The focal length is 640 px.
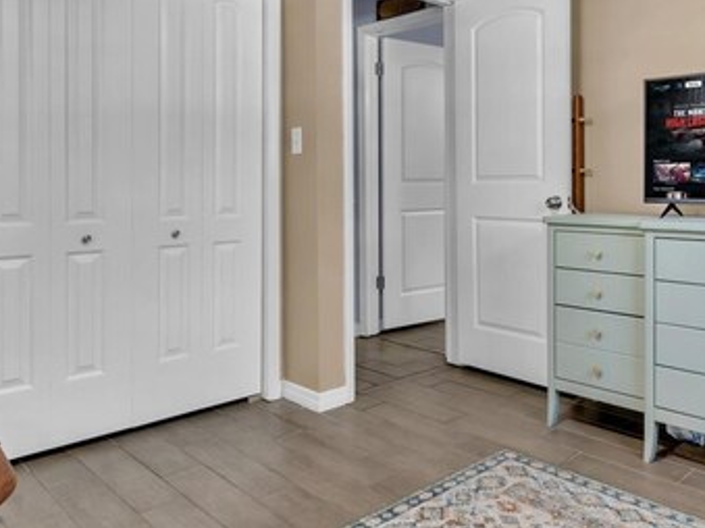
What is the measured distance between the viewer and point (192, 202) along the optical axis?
312cm

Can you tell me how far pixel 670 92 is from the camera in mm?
2508

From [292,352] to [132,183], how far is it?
1.12 m

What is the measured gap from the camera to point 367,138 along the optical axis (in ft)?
15.1

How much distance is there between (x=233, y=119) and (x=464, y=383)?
1.85 m

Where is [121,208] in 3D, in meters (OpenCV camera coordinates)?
(-0.97, -0.25, 2.93)

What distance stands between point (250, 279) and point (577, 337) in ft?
5.36

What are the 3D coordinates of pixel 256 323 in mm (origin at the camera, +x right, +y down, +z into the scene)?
(-463, 290, 3397)

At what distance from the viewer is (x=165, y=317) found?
311 centimetres

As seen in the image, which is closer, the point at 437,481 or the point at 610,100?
the point at 437,481

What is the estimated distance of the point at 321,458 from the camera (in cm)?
267

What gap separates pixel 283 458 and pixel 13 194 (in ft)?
4.81

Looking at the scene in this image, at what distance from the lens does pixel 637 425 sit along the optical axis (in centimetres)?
280

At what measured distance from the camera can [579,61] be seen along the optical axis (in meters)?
3.16

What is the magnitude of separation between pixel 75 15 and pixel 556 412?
8.69ft

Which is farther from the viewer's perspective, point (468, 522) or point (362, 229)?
point (362, 229)

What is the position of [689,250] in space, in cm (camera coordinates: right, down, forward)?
(126, -5, 222)

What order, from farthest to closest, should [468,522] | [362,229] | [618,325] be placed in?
[362,229]
[618,325]
[468,522]

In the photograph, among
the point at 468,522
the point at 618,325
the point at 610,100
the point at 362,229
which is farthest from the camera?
the point at 362,229

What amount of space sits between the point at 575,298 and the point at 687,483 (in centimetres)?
83

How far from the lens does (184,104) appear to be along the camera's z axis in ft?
9.95

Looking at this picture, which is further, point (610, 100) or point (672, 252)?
point (610, 100)

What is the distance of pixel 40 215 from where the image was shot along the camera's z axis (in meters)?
2.74
